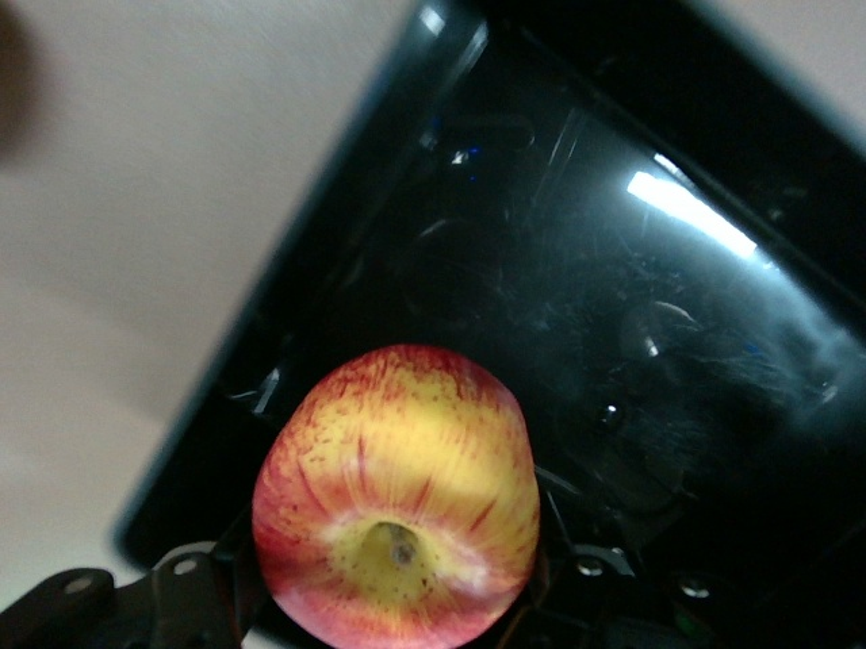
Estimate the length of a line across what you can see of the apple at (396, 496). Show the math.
True size: about 6.9 cm
Endpoints: (253, 496), (539, 496)
Size in the image = 539 - 253 = 286 px
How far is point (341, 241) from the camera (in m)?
0.238
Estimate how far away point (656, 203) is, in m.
0.221
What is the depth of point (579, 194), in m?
0.223
